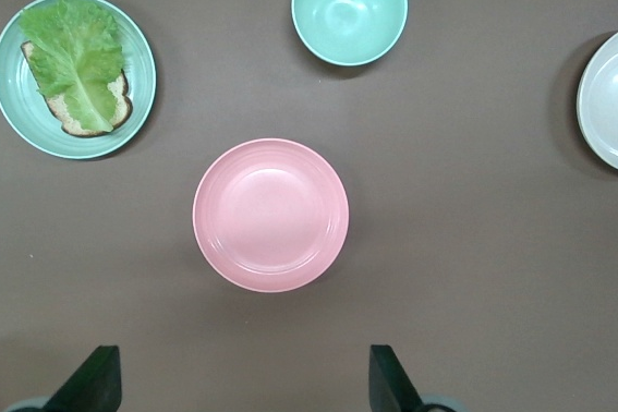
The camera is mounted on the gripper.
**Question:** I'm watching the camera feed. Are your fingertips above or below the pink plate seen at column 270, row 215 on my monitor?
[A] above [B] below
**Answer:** B

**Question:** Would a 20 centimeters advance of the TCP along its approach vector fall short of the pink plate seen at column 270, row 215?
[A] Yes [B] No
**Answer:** A

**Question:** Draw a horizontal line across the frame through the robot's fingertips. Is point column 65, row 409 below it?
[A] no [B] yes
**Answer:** B

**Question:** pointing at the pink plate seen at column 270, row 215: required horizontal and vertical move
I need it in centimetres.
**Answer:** Right 0.7 centimeters / up 0.1 centimeters

